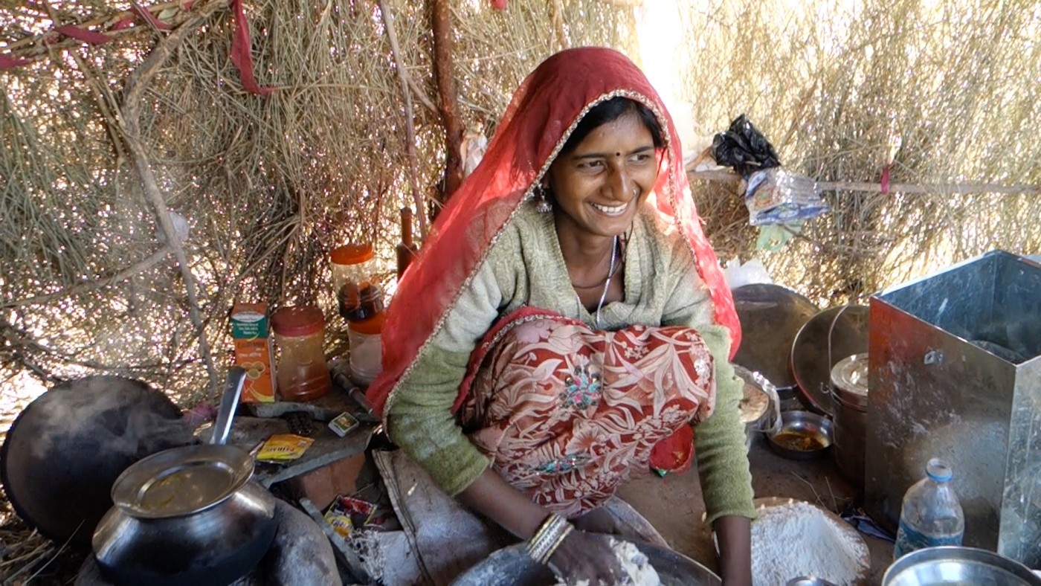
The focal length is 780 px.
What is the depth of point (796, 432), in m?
2.621
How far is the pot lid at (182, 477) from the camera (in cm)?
168.3
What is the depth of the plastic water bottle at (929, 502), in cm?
186.0
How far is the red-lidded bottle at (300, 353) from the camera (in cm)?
258.6
